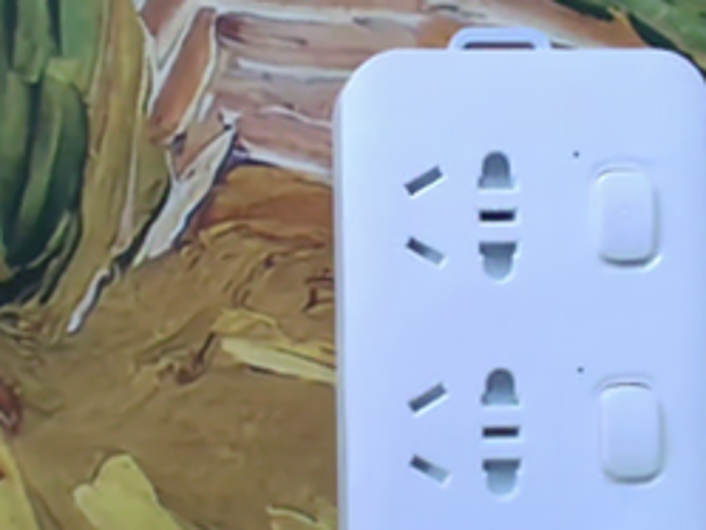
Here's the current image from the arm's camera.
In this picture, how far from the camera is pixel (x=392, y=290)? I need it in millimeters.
241 millimeters
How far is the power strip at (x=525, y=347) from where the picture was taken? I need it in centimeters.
24.2 centimeters
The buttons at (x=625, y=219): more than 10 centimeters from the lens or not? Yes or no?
yes
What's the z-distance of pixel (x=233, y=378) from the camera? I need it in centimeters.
26.7 centimeters
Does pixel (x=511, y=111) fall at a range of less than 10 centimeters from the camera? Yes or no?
no
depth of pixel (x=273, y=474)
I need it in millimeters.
267 millimeters
